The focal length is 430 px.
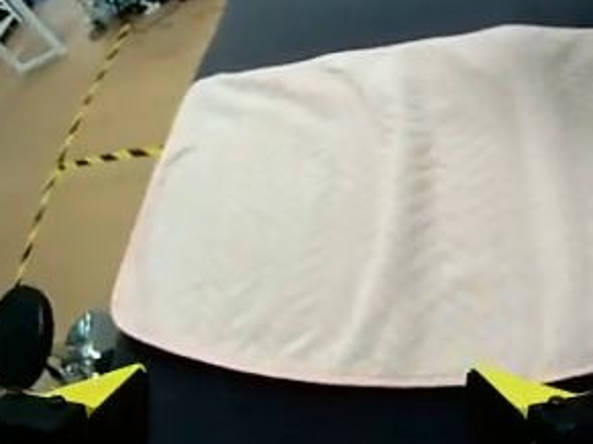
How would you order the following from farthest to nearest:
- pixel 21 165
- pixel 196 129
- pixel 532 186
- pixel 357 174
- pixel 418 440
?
pixel 21 165, pixel 196 129, pixel 357 174, pixel 532 186, pixel 418 440

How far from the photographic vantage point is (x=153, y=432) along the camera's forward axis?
0.312 m

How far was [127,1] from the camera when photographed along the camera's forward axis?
6.876 ft

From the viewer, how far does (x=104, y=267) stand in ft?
4.458

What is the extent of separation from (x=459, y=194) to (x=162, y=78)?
1706mm

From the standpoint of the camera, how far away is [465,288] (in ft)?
0.945

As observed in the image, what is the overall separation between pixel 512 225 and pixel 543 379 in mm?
117

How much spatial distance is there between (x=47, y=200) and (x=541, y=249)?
186.3cm

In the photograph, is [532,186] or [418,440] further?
[532,186]

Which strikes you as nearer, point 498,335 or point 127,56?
point 498,335

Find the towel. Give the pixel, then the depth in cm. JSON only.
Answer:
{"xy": [465, 206], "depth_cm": 31.4}

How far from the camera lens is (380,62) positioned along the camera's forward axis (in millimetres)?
408

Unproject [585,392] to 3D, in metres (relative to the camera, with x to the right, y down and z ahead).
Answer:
(0.194, 0.116, 0.227)

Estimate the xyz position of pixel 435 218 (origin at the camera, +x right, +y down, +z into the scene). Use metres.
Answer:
(0.105, -0.002, 0.318)

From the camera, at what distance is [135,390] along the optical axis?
0.101 metres

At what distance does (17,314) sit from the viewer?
0.942m

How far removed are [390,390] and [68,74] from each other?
2493mm

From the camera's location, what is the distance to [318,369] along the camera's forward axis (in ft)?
0.964
